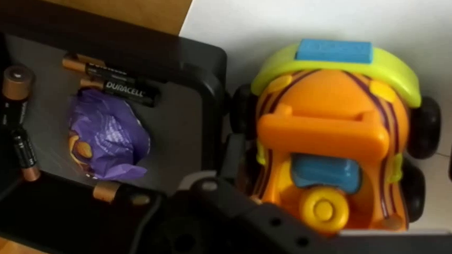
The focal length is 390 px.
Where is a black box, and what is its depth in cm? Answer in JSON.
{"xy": [176, 132], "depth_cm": 23.7}
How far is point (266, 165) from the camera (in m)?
0.157
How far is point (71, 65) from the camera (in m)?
0.213
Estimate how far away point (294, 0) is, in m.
0.174
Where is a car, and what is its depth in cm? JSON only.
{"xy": [331, 111], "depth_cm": 14.5}
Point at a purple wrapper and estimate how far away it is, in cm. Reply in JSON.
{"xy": [108, 132], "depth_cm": 22.0}
